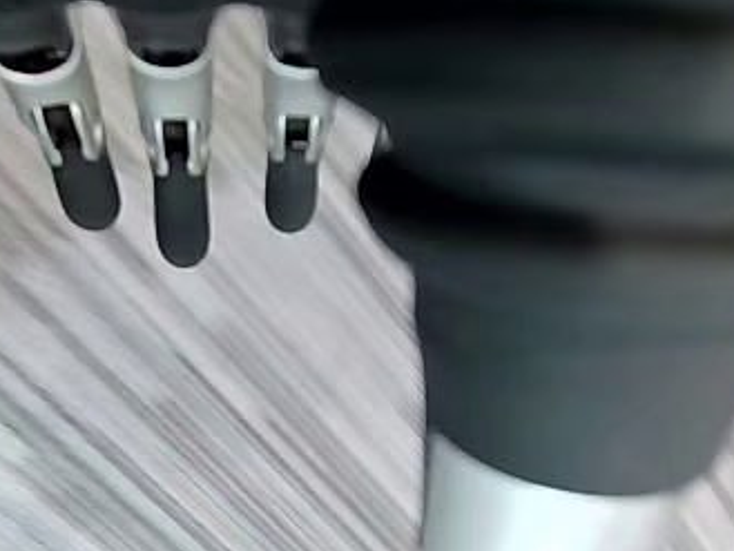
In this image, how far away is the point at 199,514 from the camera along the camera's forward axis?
0.610m

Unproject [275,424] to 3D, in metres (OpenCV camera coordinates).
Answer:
(-0.093, 0.152, 0.675)

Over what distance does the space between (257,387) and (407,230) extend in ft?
2.043

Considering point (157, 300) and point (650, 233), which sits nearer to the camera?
point (650, 233)

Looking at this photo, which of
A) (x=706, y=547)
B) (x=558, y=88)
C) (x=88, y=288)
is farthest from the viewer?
(x=706, y=547)

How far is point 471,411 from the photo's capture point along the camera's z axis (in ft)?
0.226

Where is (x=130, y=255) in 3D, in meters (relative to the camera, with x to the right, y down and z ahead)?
(-0.218, -0.020, 0.607)

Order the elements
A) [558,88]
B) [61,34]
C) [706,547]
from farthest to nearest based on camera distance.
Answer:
[706,547], [61,34], [558,88]

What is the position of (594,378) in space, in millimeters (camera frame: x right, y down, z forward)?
(19, 9, 63)

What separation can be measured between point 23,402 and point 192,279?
196 millimetres

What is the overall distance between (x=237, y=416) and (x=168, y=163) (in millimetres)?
510

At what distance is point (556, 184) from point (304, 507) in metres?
0.673

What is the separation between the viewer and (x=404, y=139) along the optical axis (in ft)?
0.213

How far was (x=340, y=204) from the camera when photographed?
2.505ft

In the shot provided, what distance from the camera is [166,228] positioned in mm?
190

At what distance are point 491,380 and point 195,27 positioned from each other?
10.1 centimetres

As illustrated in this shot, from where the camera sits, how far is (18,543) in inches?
20.01

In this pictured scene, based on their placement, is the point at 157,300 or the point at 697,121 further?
the point at 157,300

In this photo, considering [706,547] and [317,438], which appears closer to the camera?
[317,438]

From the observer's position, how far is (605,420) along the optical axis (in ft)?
0.210

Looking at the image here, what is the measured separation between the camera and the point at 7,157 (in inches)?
21.67

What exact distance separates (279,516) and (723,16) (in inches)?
26.17

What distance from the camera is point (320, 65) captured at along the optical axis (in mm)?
68
